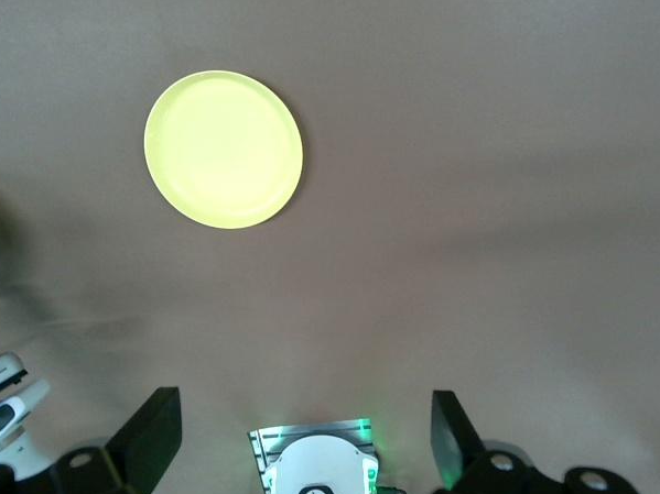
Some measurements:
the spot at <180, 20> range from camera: 0.462 m
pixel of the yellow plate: <223, 147>
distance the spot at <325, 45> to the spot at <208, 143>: 0.176 m
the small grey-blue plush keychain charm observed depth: Small grey-blue plush keychain charm not visible
